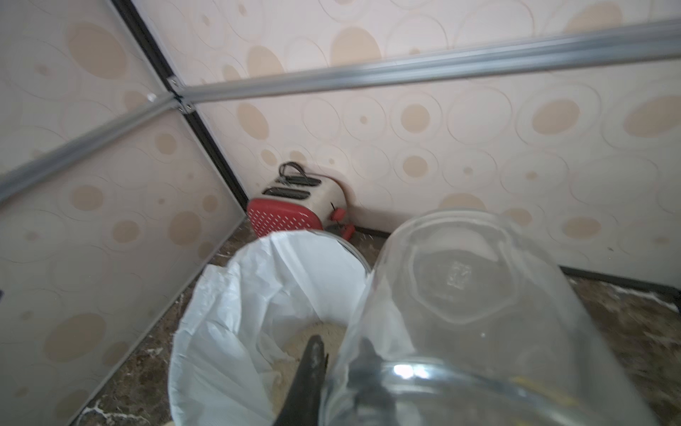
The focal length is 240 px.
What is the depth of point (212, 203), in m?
0.86
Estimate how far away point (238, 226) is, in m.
0.89
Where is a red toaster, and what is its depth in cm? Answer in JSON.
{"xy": [301, 201], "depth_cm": 59.3}
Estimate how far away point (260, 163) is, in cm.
78.7
